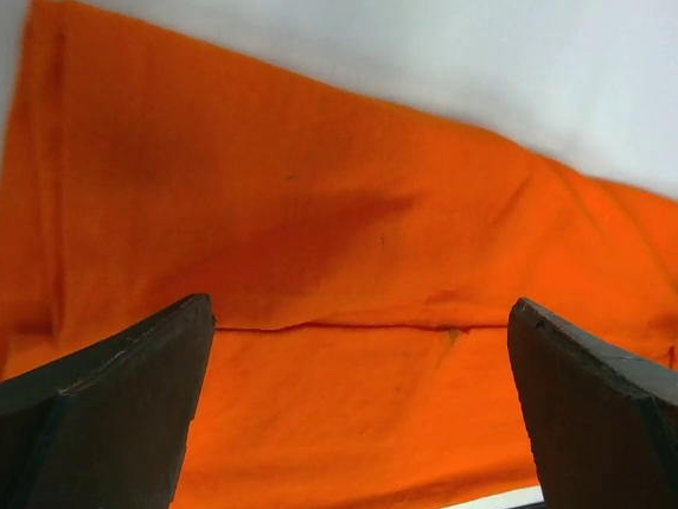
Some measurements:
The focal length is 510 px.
- What's the camera depth reading for the spot at (x=407, y=285)?
Options: 7.2 centimeters | 10.7 centimeters | 15.8 centimeters | 23.3 centimeters
- 23.3 centimeters
- Between the spot at (x=12, y=485) and the spot at (x=407, y=285), how far is it?
Options: 26.1 centimeters | 37.6 centimeters | 18.2 centimeters
- 18.2 centimeters
- If you measured straight from the spot at (x=632, y=57) to the spot at (x=652, y=223) with a ruler, what would you get?
Options: 4.8 centimeters | 15.7 centimeters | 7.1 centimeters | 10.6 centimeters
- 10.6 centimeters
- Work out how far the spot at (x=274, y=216) is from the camera's viewpoint.
Options: 48.6 centimeters | 77.3 centimeters | 19.2 centimeters | 30.5 centimeters
- 19.2 centimeters
- Which one's nearer, the spot at (x=204, y=157) or the spot at (x=632, y=57)?
Options: the spot at (x=632, y=57) | the spot at (x=204, y=157)
- the spot at (x=204, y=157)
- Say the depth of the spot at (x=652, y=223).
Options: 30.3 centimeters | 45.7 centimeters
- 30.3 centimeters
- The spot at (x=11, y=90) is further than the spot at (x=12, y=485) by how much?
Options: 3.6 centimeters | 7.6 centimeters | 16.0 centimeters | 34.0 centimeters
- 7.6 centimeters
